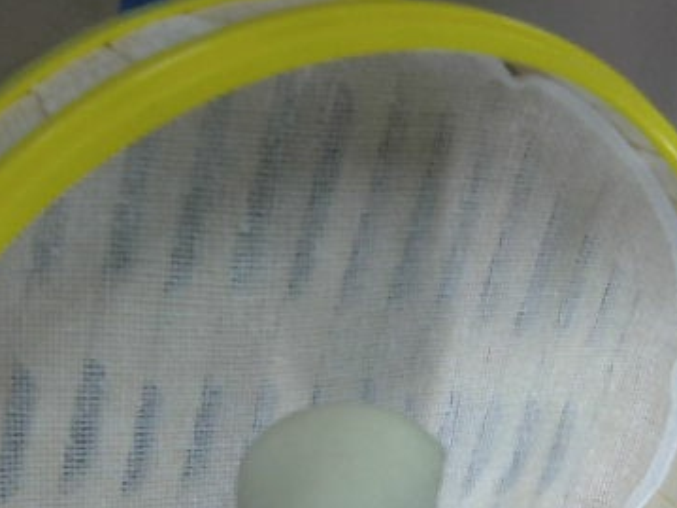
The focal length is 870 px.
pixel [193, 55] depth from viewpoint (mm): 145
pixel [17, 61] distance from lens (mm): 190
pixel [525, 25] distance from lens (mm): 172
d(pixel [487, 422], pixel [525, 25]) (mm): 118
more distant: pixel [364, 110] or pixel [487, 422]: pixel [487, 422]
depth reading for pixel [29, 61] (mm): 191
